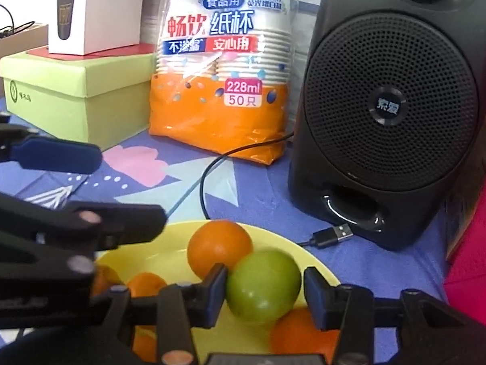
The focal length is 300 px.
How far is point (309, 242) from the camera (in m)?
0.222
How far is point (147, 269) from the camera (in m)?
0.185
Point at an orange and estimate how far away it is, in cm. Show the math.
Location: (219, 247)
Opposite edges: (191, 269), (241, 226)
Size in the image = √((241 − 191)² + (269 − 226)²) = 66 px
Actual size ≈ 4.0 cm
Distance = focal length × actual size ÷ size in the image = 300 × 4.0 ÷ 66 = 18.2 cm
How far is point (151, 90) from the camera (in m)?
0.281
